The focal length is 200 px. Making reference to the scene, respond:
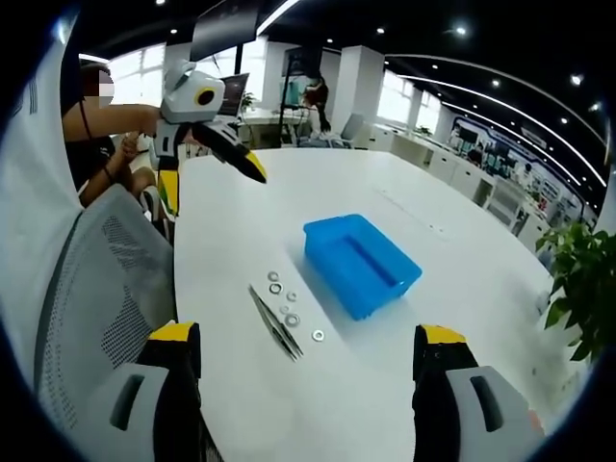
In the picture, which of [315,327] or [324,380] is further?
[315,327]

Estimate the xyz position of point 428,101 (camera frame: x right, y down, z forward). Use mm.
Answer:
(3637, -4092, 4425)

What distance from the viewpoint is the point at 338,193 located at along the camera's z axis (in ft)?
1.82

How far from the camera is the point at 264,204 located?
1.509 feet

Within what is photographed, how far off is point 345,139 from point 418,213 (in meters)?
2.31

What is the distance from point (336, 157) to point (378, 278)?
693 millimetres

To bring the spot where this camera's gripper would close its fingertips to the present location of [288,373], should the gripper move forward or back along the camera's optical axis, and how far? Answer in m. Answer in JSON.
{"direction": "forward", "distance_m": 0.063}

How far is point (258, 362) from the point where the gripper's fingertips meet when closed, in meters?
0.12

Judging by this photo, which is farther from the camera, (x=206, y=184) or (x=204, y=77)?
(x=206, y=184)

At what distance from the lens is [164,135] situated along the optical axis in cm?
17.5

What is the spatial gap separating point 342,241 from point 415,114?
6.38 meters

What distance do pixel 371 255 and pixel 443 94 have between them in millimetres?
6806

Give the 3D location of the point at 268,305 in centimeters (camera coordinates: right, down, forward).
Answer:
(-5.6, 9.4, 25.8)

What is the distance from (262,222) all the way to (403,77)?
6.14 meters

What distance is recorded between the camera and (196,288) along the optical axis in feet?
0.84

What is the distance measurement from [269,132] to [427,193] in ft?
7.67

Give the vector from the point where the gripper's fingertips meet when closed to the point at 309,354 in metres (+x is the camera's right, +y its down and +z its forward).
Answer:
(-0.005, 0.079, 0.086)

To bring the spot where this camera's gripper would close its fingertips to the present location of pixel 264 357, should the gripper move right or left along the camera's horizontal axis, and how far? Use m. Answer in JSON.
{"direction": "left", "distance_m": 0.057}

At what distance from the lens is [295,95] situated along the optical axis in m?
1.67

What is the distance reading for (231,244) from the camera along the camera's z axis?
1.118 feet

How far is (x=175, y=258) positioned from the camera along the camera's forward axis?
0.957ft

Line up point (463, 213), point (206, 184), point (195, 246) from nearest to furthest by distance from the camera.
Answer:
1. point (195, 246)
2. point (206, 184)
3. point (463, 213)

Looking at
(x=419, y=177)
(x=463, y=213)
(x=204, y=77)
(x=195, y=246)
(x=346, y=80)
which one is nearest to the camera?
(x=204, y=77)

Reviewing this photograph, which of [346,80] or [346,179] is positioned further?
[346,80]

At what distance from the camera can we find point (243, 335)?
218 mm

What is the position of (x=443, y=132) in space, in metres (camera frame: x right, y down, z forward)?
(4.257, -3.288, 4.852)

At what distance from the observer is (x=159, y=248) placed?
281 mm
